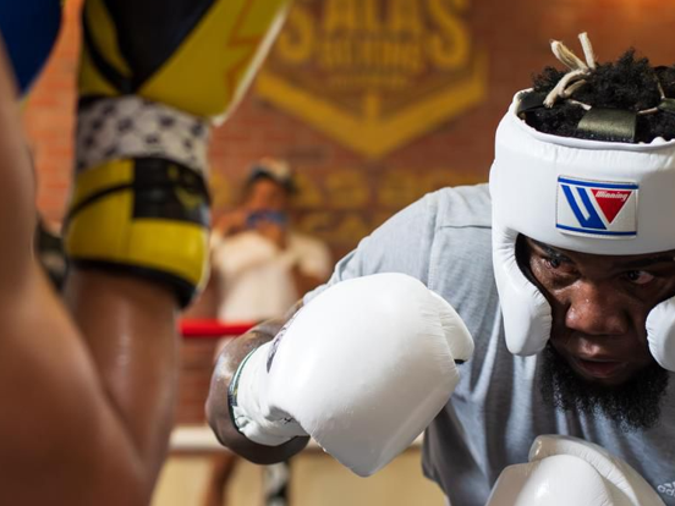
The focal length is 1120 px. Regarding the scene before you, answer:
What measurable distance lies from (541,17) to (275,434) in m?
3.75

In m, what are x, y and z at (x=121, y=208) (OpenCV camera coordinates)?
(-0.14, -0.03, 0.71)

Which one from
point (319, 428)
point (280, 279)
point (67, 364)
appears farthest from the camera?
point (280, 279)

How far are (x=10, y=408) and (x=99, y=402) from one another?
64 millimetres

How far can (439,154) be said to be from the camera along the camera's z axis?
14.7ft

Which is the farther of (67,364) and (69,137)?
(69,137)

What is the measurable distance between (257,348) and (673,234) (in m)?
0.47

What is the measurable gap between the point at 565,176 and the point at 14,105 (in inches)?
24.6

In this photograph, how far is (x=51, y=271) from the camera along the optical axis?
241 cm

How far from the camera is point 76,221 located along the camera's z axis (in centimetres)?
72

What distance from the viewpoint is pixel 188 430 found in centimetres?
389

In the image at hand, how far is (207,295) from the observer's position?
4008mm

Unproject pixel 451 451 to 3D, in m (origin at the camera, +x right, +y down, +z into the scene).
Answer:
(0.14, 0.24, 1.35)

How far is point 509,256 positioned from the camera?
117 cm

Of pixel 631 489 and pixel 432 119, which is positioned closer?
pixel 631 489

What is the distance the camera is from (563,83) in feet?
3.85

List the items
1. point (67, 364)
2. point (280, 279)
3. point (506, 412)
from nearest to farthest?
point (67, 364) → point (506, 412) → point (280, 279)

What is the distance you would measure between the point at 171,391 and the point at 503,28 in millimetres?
4050

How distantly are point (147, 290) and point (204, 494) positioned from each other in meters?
3.25

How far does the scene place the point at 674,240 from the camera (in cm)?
108

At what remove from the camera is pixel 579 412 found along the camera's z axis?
1261 mm

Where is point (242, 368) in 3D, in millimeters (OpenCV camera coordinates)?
(-105, 128, 1238)

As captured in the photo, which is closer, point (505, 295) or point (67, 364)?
point (67, 364)
